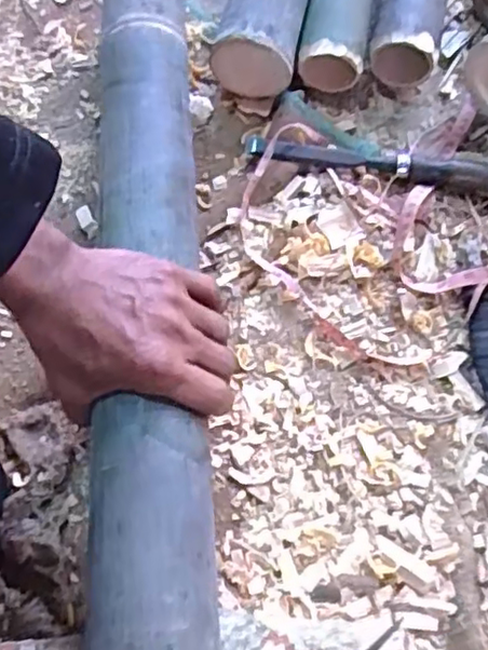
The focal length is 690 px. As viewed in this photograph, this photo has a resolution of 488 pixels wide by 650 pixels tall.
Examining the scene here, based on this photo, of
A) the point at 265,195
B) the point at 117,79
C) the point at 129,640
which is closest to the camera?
the point at 129,640

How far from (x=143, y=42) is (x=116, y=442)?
338 millimetres

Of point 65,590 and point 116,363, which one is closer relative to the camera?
point 116,363

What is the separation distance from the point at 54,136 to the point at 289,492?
377 mm

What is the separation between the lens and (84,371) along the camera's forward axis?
1.404 ft

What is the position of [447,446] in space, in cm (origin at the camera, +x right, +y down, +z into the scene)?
(15.4, 9.0, 53.6)

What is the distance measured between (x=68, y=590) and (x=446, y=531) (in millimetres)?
268

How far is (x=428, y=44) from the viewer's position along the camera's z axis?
59.2 centimetres

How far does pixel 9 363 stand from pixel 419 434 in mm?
324

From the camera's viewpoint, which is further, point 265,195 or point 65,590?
point 265,195

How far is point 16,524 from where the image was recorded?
1.636 feet

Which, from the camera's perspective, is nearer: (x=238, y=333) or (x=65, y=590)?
(x=65, y=590)

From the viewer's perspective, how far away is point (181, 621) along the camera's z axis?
386mm

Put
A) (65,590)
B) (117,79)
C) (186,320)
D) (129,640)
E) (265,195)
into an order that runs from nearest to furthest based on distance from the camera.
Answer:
1. (129,640)
2. (186,320)
3. (65,590)
4. (117,79)
5. (265,195)

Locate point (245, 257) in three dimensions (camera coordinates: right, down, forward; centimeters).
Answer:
(0.1, -5.9, 58.4)

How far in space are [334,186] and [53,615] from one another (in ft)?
1.302

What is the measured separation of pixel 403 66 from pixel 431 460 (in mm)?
351

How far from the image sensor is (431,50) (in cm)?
59.3

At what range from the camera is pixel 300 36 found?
2.005ft

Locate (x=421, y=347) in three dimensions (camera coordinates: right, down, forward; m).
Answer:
(0.144, 0.016, 0.562)

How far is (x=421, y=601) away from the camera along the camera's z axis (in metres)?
0.499

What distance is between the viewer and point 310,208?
59.5cm

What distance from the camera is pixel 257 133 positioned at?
0.613 m
